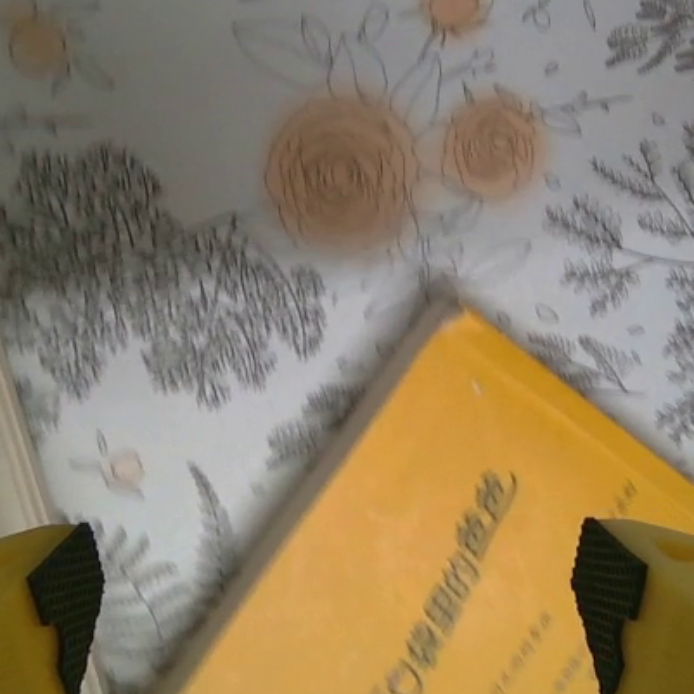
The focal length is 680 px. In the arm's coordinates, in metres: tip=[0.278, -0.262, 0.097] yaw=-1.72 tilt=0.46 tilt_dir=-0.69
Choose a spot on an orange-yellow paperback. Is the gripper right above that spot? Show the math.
Orange-yellow paperback: at (402, 591)
Where the gripper would land: (256, 421)
Gap right in the picture: about 0.034 m
Gap up in the picture: about -0.043 m
Picture right, in the arm's axes = (cos(yaw), sin(yaw)) = (cos(-1.72), sin(-1.72)) = (-0.149, -0.989)
Picture up, in the arm's axes = (-sin(yaw), cos(yaw)) = (0.989, -0.149)
Move = gap right * picture right + gap up * picture up = 0.034 * (-0.149, -0.989) + (-0.043) * (0.989, -0.149) = (-0.048, -0.027) m
Goal = tip + move = (0.278, -0.262) + (-0.048, -0.027) = (0.230, -0.289) m
Length of the move = sqrt((-0.048)^2 + (-0.027)^2) = 0.055 m
Lined up (within 0.02 m)? 0.055 >= 0.02, so no
